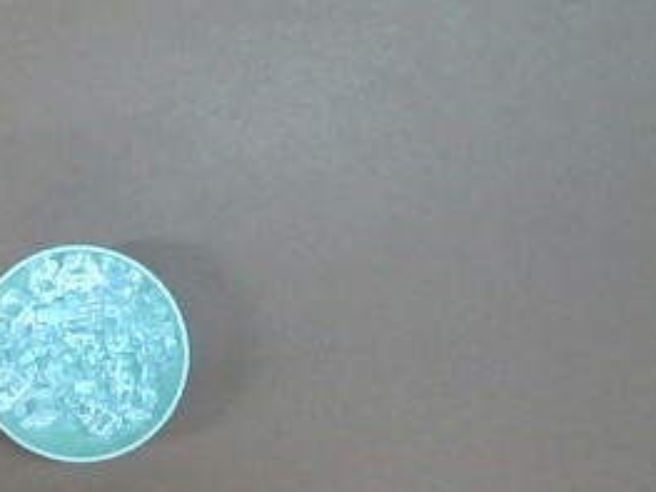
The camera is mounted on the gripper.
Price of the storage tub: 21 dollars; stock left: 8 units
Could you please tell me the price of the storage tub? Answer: The storage tub's price is 21 dollars.
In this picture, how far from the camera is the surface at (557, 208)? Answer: 67.5 centimeters.
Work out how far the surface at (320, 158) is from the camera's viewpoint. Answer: 64.7 centimeters.
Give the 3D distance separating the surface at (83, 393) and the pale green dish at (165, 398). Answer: 5.3 centimeters.
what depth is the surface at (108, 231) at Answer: 62.4 centimeters.
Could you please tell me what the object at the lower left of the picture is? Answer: It is a round, pale blue-green bowl holding many small clear pieces.
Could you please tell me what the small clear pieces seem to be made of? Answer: Clear plastic, glass or ice
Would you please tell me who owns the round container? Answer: I'm sorry, but the photo can't show who owns it.
